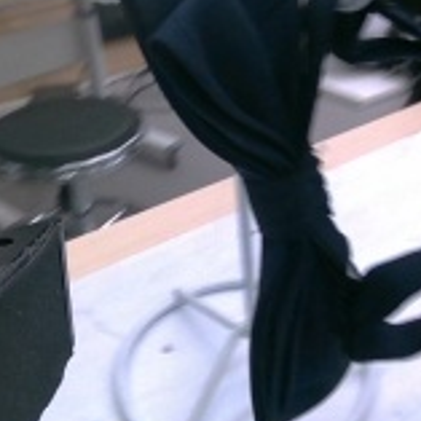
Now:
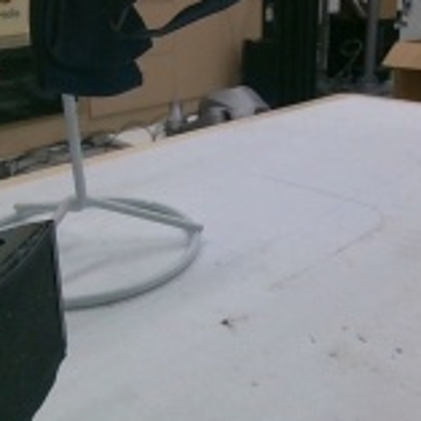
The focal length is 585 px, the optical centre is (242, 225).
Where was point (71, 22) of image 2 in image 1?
[304, 353]
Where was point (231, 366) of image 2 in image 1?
out of view
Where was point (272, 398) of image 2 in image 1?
out of view
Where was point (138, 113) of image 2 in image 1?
hidden
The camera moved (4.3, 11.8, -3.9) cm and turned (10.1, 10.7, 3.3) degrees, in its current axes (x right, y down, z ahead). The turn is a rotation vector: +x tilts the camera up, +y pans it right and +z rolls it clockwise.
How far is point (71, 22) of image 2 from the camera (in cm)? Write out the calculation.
Same point in image 1: (304, 353)
Lens distortion: small
Corrected for the turn = (304, 353) rotated by (-10.1, -10.7, -3.3) degrees = (205, 465)
Shift in y = 465 − 22 = 443 px
Pixels from centre = 465 − 225 = 240 px
Depth = (focal length × move down − pixels from centre × move ahead) ÷ shift = (585 × 11.8 − 240 × (-3.9)) ÷ 443 = (6903 − (-936)) ÷ 443 = 7839 ÷ 443 = 17.7 cm
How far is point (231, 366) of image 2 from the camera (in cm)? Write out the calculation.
Same point in image 1: out of view, so can't triangulate
Depth ≈ 23.2 cm
